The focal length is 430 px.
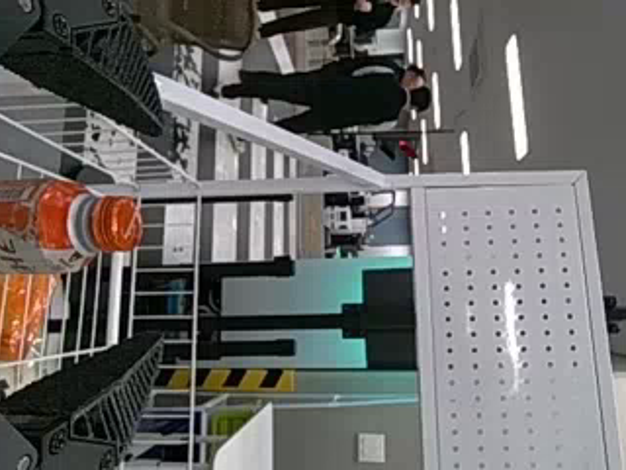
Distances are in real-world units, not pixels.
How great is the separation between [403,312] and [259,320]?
46.8 cm

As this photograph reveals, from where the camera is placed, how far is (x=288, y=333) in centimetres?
219.1

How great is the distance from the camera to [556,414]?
40.7cm

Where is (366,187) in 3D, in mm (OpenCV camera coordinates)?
(61, -54, 480)

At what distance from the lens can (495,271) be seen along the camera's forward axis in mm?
436

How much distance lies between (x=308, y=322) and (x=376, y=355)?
261mm

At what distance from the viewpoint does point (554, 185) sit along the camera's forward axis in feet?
1.46

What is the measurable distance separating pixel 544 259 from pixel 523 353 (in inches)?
3.92

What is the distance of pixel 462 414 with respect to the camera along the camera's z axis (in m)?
0.42

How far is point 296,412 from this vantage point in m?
2.05

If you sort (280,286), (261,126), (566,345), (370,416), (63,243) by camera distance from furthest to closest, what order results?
1. (280,286)
2. (370,416)
3. (566,345)
4. (261,126)
5. (63,243)

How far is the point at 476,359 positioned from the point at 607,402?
133 millimetres

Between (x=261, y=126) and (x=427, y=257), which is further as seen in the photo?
(x=427, y=257)

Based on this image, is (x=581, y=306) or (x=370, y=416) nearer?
(x=581, y=306)

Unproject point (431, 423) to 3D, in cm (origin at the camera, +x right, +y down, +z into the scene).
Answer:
(11.9, 18.9, 41.9)

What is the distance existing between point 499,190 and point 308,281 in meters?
1.84

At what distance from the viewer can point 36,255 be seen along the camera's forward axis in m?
0.27

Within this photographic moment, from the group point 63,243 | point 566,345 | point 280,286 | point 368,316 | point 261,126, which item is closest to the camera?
point 63,243

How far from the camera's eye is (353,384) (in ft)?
6.67

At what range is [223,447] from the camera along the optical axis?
3.710ft

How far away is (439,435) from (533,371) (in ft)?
0.38

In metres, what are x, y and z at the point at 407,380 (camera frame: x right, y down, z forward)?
(0.452, 0.694, 1.999)

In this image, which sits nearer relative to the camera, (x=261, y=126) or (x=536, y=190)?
(x=261, y=126)
